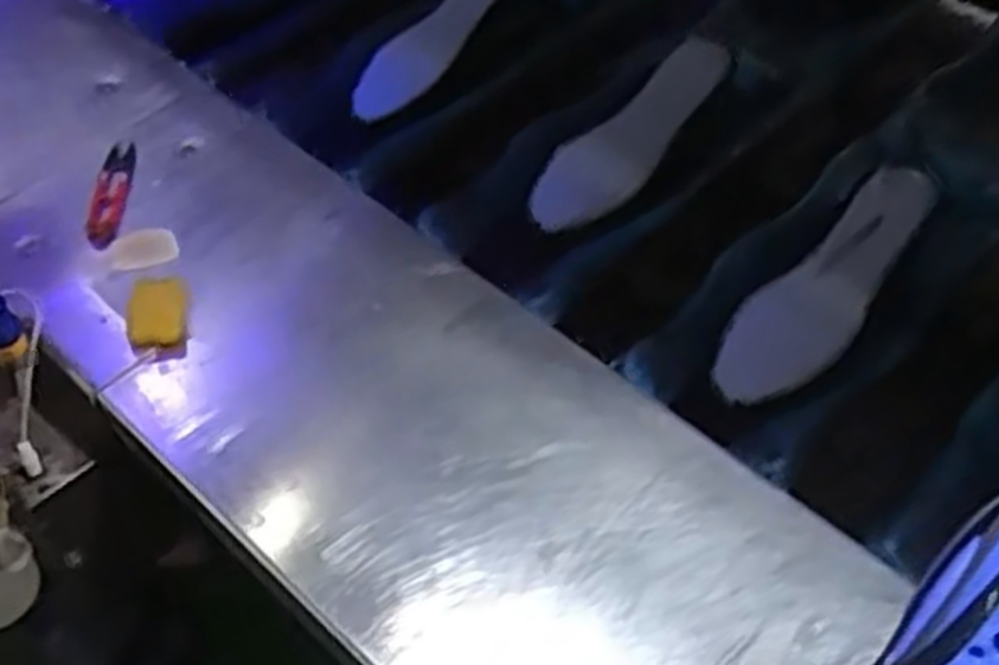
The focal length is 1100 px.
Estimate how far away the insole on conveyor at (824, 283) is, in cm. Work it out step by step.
Edges: (721, 396), (935, 185)
True size ≈ 20.2 cm
Size in pixels = √((935 − 721)² + (396 − 185)²) = 301 px
Distance = focal length × true size ÷ size in pixels = 1100 × 20.2 ÷ 301 = 73.8 cm
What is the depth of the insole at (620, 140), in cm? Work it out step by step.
Edges: (534, 223), (730, 56)
True size ≈ 20.0 cm
Size in pixels = √((730 − 534)² + (223 − 56)²) = 257 px
Distance = focal length × true size ÷ size in pixels = 1100 × 20.0 ÷ 257 = 85.6 cm
